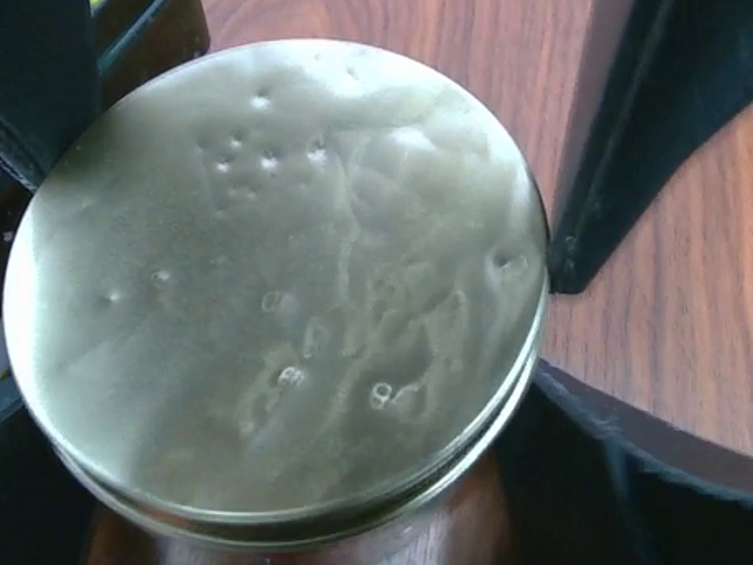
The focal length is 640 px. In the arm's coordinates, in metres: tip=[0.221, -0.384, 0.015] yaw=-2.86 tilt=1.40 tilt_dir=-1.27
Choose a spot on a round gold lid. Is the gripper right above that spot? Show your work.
Round gold lid: at (276, 280)
Where the gripper would land: (305, 349)
Offset right in the image ≈ 0.004 m
Offset up in the image ≈ -0.015 m (as if seen from straight overhead; perspective puts the point's pixel above the landing spot)
Image right, in the arm's axes = (cos(yaw), sin(yaw)) = (cos(-2.86), sin(-2.86)) = (-0.961, -0.278)
Image up, in the arm's axes = (-sin(yaw), cos(yaw)) = (0.278, -0.961)
Move = offset right × image right + offset up × image up = 0.004 × (-0.961, -0.278) + (-0.015) × (0.278, -0.961) = (-0.008, 0.013) m
New position = tip + move = (0.221, -0.384) + (-0.008, 0.013) = (0.213, -0.371) m
Distance to move = √((-0.008)² + 0.013²) = 0.015 m
Lined up (within 0.02 m)? 0.015 < 0.02, so yes
